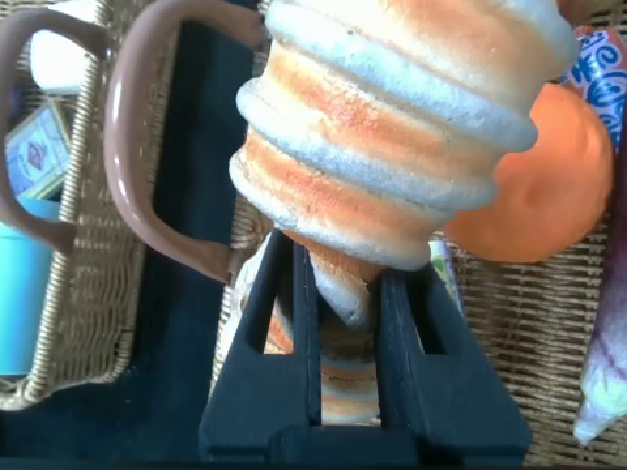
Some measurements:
the spot at 557,135 depth (from camera): 143 mm
the spot at 340,47 depth: 73 mm
estimated 3D distance, the spot at 28,253 to the spot at 557,135: 264 mm
nearer to lens (the spot at 369,140 / the spot at 514,158): The spot at 369,140
the spot at 594,414 camera range: 165 mm
dist the spot at 340,47 to the spot at 306,405: 61 mm
measured depth of the spot at 306,405: 70 mm
the spot at 28,253 z-depth: 235 mm
